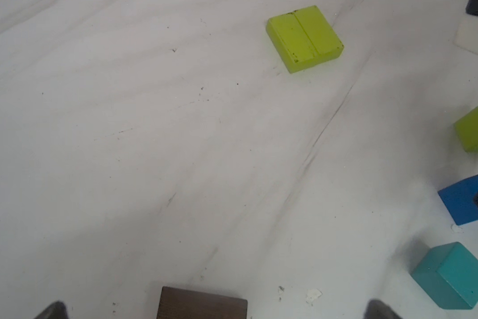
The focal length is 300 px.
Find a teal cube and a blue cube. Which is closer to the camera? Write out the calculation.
Teal cube: at (455, 279), depth ≈ 20.6 cm
Blue cube: at (458, 195), depth ≈ 24.7 cm
Comparison: 20.6 < 24.7
Closer: teal cube
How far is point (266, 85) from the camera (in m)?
0.300
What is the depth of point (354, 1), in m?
0.359
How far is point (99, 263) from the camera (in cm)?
22.4
